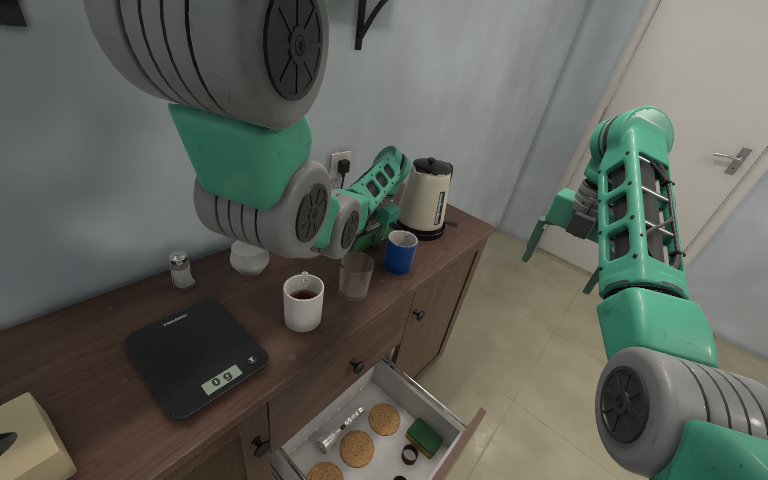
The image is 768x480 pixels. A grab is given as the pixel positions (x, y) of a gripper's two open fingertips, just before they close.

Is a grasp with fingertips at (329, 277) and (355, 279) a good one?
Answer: No

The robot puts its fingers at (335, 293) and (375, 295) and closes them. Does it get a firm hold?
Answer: No

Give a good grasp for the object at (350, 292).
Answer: [[337, 280], [374, 280]]

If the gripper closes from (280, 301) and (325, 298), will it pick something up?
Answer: Yes

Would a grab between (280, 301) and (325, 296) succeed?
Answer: Yes

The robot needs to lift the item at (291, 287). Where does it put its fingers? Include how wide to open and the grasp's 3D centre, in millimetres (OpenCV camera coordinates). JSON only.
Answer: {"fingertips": [[280, 312], [324, 311]], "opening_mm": 90, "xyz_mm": [-172, 153, 717]}

